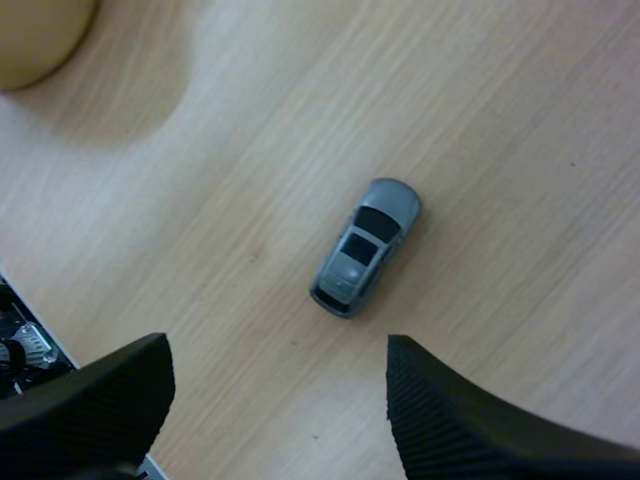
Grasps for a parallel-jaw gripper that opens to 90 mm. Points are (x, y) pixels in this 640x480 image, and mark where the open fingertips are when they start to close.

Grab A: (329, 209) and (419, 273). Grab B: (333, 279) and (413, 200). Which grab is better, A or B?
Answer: A

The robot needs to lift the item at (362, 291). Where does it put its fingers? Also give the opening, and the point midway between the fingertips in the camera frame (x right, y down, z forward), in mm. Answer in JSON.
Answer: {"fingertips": [[326, 225], [412, 274]], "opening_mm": 47, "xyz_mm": [22, 3, 183]}

